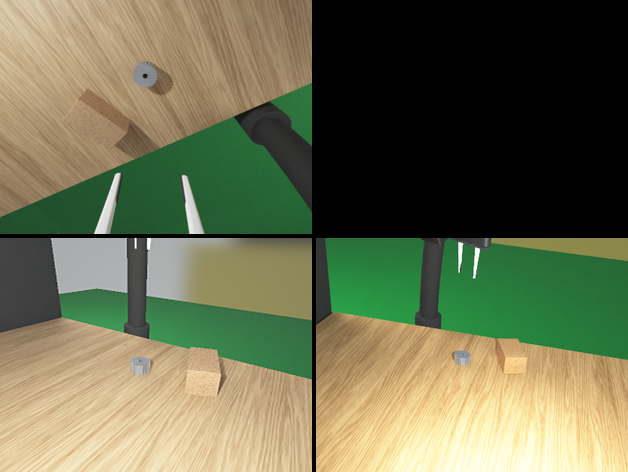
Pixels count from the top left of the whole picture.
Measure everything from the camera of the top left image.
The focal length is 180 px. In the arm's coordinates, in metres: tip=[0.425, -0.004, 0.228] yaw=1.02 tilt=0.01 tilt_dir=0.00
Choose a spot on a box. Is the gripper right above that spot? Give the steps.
Box: at (98, 119)
Where the gripper would land: (153, 80)
Error right in the picture ~ -0.106 m
Error up in the picture ~ -0.073 m
Picture right, in the arm's axes = (cos(yaw), sin(yaw)) = (cos(1.02), sin(1.02)) = (0.523, 0.852)
Picture up, in the arm's axes = (-sin(yaw), cos(yaw)) = (-0.852, 0.523)
Move = error right * picture right + error up * picture up = -0.106 * (0.523, 0.852) + (-0.073) * (-0.852, 0.523) = (0.007, -0.128) m
New position = tip + move = (0.425, -0.004) + (0.007, -0.128) = (0.432, -0.132) m
Length of the move = sqrt(0.007**2 + (-0.128)**2) = 0.128 m
Lined up (within 0.02 m)? 0.128 >= 0.02, so no
